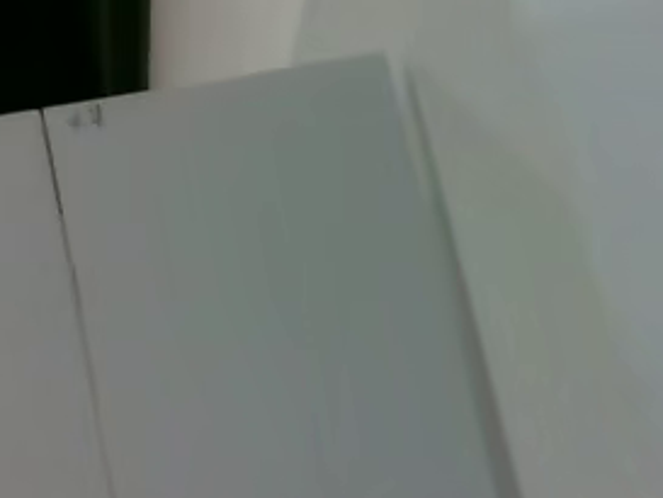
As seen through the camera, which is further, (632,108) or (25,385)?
(25,385)

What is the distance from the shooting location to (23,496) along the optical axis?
1.47 m

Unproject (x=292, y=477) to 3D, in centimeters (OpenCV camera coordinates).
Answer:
(-3.8, 22.6, 145.8)

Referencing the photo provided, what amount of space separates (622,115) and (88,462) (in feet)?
2.42

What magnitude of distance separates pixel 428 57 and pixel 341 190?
18.2 centimetres

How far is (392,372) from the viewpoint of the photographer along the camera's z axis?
1.48 m

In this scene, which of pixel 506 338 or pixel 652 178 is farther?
pixel 506 338

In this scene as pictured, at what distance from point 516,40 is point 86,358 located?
0.57 metres

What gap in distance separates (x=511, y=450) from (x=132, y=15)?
2.25m

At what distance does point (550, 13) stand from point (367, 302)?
52.9cm

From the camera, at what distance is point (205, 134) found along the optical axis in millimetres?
1572

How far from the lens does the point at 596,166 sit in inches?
39.77

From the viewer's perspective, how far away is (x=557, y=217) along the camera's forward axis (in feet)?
3.84

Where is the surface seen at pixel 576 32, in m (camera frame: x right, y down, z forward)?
(0.169, -0.149, 1.004)

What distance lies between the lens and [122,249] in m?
1.54

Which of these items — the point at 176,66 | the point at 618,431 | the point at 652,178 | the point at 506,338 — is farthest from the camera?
the point at 176,66

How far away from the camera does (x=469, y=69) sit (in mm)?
1339

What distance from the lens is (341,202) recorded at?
1.54 metres

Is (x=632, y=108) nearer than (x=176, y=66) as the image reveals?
Yes

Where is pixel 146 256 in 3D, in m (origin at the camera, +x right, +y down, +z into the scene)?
(-0.188, 0.008, 1.535)

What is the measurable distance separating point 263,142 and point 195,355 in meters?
0.24

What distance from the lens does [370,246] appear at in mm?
1525

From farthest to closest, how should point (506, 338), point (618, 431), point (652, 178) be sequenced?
point (506, 338), point (618, 431), point (652, 178)
